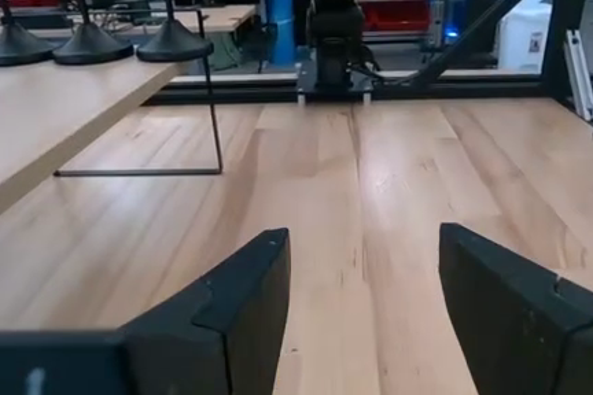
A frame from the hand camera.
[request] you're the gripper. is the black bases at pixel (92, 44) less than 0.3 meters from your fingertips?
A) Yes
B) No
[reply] B)
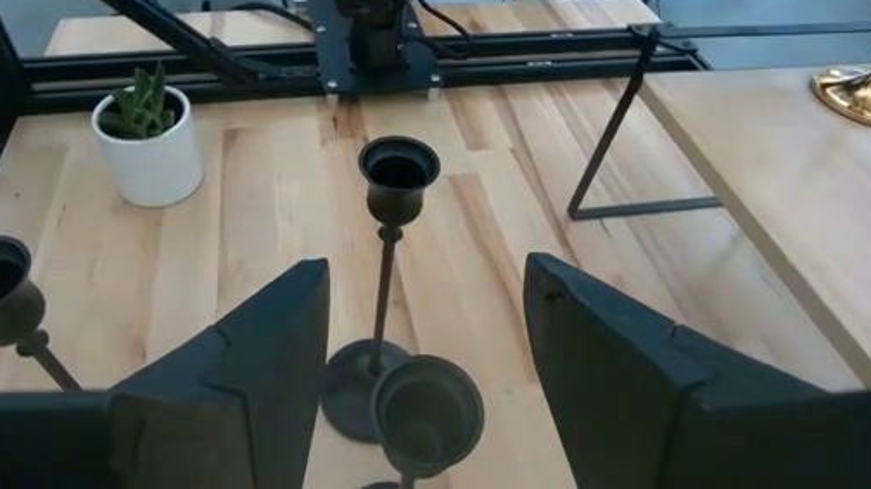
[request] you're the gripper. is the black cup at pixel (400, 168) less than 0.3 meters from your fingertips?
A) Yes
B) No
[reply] A)
